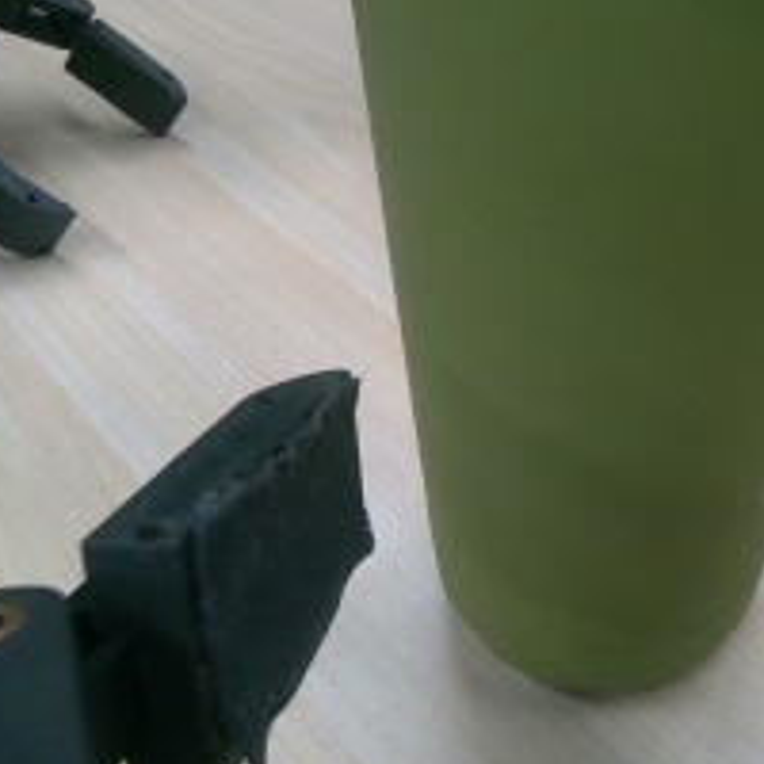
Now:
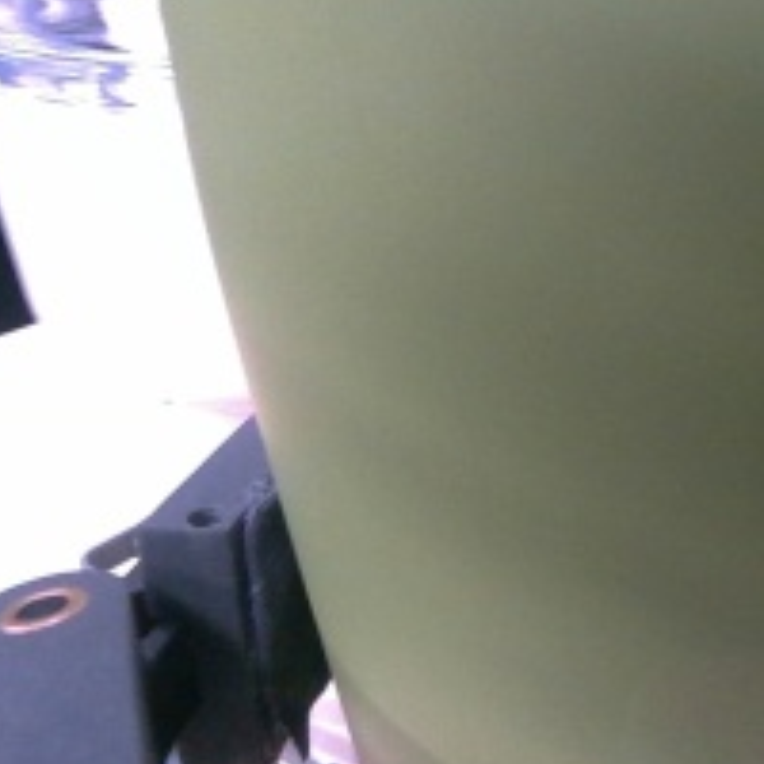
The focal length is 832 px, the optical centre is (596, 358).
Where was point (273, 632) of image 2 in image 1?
on the gripper
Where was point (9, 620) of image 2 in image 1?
on the gripper
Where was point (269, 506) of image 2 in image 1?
on the gripper
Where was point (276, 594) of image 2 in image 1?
on the gripper
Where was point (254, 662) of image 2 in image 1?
on the gripper
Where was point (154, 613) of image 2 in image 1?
on the gripper
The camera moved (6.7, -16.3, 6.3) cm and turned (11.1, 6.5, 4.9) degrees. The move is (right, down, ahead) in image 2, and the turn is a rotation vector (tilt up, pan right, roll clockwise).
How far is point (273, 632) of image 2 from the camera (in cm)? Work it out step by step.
Match in image 1: it moves with the camera, so can't triangulate
Estimated depth ~ 7.3 cm
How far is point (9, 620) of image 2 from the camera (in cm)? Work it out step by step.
Match in image 1: it moves with the camera, so can't triangulate
Estimated depth ~ 6.4 cm
